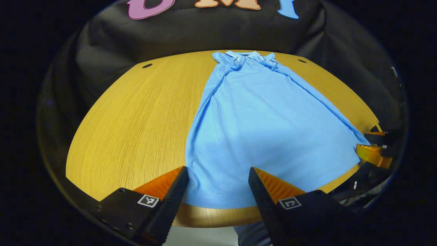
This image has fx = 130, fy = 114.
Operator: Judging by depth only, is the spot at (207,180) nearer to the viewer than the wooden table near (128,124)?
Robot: Yes.
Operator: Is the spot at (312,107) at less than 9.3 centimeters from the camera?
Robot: No.
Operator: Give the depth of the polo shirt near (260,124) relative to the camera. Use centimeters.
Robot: ~19.7 centimeters.
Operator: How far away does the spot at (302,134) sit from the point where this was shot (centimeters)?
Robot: ~17.7 centimeters.
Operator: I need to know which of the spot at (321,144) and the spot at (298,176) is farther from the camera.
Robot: The spot at (321,144).
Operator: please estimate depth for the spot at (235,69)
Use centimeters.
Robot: ~33.9 centimeters.
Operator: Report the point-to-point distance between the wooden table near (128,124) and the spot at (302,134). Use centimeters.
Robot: ~33.2 centimeters.
